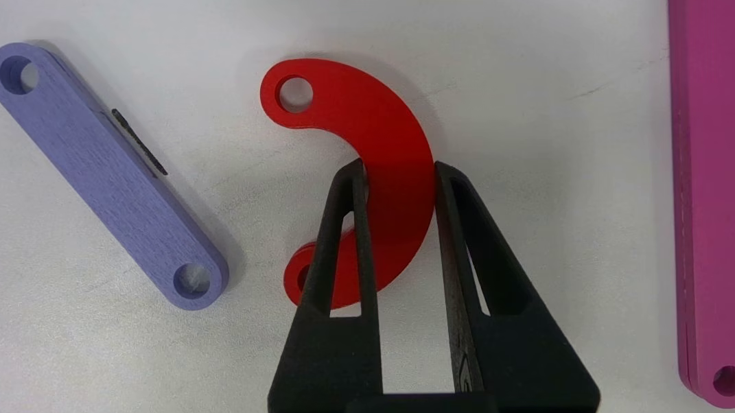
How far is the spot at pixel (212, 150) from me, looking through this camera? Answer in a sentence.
The spot at pixel (212, 150) lies at roughly 12.7 centimetres from the camera.
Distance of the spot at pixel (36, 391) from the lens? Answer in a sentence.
The camera depth at the spot at pixel (36, 391) is 13.5 centimetres.
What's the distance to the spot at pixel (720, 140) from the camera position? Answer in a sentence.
In camera coordinates, the spot at pixel (720, 140) has a depth of 11.8 centimetres.
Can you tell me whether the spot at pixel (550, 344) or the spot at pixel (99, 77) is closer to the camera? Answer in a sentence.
Comparing the spot at pixel (550, 344) and the spot at pixel (99, 77), the smaller distance from the camera belongs to the spot at pixel (550, 344).
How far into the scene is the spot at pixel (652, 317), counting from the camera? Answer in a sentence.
Along the camera's viewing axis, the spot at pixel (652, 317) is 13.2 centimetres out.
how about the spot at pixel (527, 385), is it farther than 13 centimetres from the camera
no
